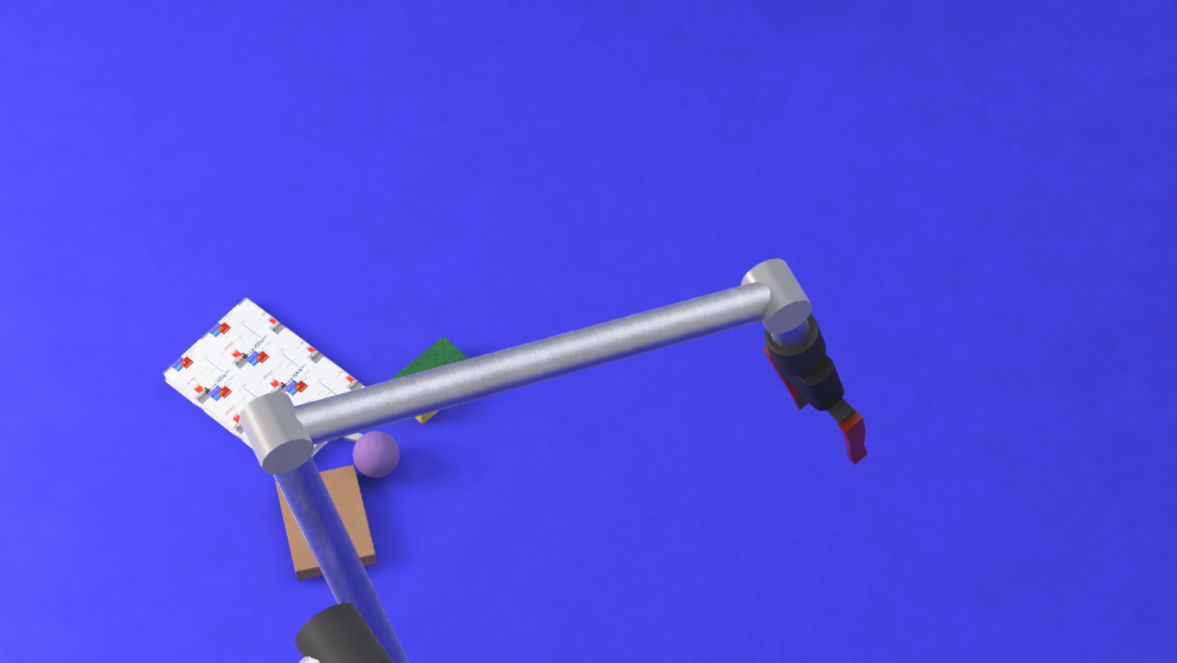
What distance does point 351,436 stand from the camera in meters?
3.840

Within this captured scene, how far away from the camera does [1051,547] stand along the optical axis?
12.299 ft

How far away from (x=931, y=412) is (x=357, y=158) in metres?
0.824

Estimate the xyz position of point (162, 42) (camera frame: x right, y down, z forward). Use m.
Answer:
(-0.570, -0.387, 4.186)

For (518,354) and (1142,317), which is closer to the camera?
(518,354)

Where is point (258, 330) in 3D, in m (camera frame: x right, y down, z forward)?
(-0.413, -0.002, 3.915)

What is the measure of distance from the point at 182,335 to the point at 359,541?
15.40 inches

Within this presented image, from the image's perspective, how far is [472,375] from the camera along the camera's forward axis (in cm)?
300.1

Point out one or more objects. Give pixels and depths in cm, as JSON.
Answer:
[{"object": "ball", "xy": [376, 454], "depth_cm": 377.2}]

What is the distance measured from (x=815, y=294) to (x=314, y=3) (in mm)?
812

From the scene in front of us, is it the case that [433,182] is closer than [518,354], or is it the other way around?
[518,354]

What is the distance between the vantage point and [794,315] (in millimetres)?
3173

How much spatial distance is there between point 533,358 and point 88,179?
1.214m

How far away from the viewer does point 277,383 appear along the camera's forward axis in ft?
12.703

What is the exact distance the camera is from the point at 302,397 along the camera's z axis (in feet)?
12.664

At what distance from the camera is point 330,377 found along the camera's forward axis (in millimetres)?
3875

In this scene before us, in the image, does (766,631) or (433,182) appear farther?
(433,182)

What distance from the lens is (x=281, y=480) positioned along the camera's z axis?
2969 millimetres
